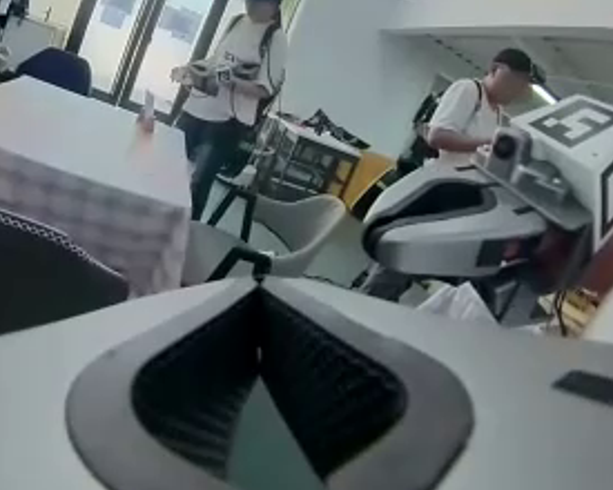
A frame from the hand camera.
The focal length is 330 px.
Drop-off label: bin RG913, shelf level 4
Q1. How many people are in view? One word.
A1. Two

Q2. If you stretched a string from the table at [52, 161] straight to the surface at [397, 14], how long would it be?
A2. 450 centimeters.

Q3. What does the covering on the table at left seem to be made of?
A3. Fabric, looks like cloth

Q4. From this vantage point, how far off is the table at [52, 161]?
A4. 61 centimeters.

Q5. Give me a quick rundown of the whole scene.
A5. Tilted view of a bright indoor room, with a grey gripper with dark ribbed inner faces filling the bottom of the frame. A cloth-covered table and some chairs are on the left, and a person stands behind them near tall glass panes. On the right, another person in a dark cap is behind a second gripper-like device with a black-and-white marker on it.

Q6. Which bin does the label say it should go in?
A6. It should go in bin RG913.

